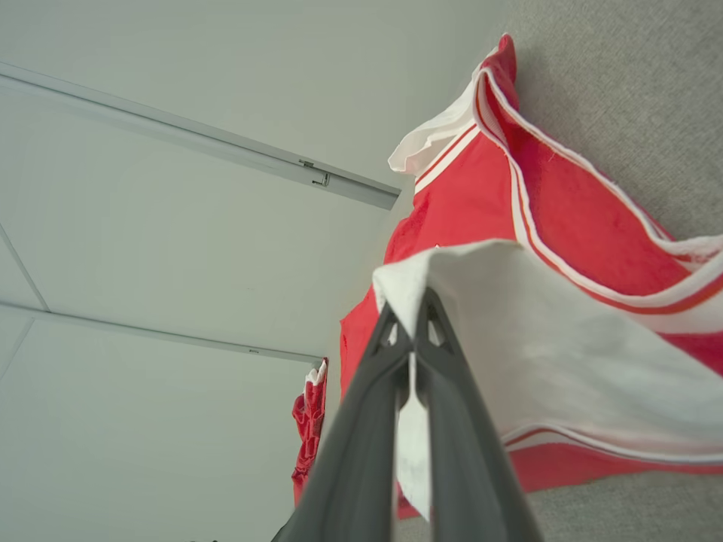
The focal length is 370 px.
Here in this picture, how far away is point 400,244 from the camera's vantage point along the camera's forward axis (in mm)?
348

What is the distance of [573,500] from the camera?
153 millimetres

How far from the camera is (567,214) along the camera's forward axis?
16.6cm

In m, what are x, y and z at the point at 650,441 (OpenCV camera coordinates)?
(0.093, 0.055, 0.109)

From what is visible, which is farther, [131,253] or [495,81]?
[131,253]

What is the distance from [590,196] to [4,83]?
944mm

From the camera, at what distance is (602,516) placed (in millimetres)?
141

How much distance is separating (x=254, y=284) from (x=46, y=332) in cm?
73.2

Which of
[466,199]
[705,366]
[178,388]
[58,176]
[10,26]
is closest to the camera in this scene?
[705,366]

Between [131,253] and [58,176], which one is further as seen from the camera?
[131,253]

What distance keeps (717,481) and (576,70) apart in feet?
0.63

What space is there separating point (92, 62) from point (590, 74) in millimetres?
785

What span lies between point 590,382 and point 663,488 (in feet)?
0.17

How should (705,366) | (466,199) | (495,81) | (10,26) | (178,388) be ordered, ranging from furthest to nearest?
(178,388) > (10,26) > (466,199) > (495,81) > (705,366)

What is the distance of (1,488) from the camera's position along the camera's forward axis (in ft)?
3.21

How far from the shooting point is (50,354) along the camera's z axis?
4.198 feet

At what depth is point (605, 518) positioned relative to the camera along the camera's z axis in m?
0.14

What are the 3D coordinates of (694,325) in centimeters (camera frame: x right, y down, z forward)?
(10.0, 1.7, 10.1)

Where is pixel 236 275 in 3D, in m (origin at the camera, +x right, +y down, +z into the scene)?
(-0.360, 0.015, 1.129)

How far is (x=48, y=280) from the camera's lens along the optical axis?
1126 millimetres

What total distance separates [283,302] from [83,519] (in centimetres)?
77.2

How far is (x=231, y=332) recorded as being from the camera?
139.4cm

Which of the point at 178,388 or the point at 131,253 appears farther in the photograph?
the point at 178,388
